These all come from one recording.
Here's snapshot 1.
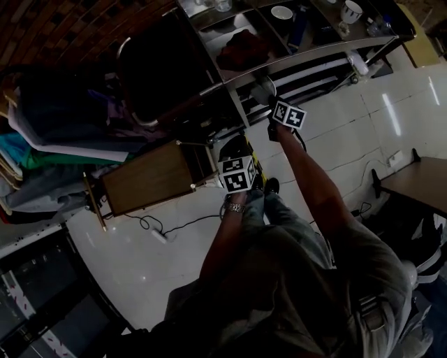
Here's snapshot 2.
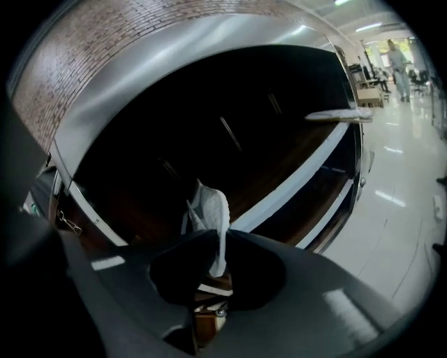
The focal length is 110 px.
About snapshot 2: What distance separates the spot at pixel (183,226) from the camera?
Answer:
28.1 centimetres
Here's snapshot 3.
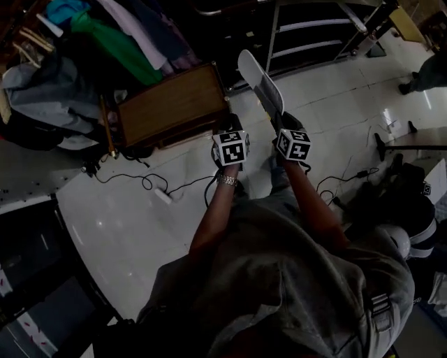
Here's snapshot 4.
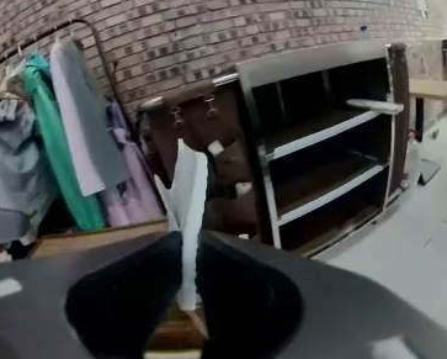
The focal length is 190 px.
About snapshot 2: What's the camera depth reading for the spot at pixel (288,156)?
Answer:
26.6 centimetres
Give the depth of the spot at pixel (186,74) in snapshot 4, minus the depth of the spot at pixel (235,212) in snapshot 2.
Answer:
64.8 centimetres
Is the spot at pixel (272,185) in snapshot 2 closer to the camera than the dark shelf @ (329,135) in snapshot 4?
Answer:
yes
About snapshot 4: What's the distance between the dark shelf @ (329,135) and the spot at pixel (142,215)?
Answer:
80.9 centimetres
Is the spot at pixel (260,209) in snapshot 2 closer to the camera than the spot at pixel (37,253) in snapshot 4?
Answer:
yes
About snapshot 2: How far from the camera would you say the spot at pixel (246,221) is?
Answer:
18.8 centimetres
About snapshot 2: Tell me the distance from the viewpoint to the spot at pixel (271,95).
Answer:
50.3 centimetres
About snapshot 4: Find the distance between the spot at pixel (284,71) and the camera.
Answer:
49.2 centimetres
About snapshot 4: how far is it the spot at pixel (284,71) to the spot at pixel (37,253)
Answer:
114.4 centimetres
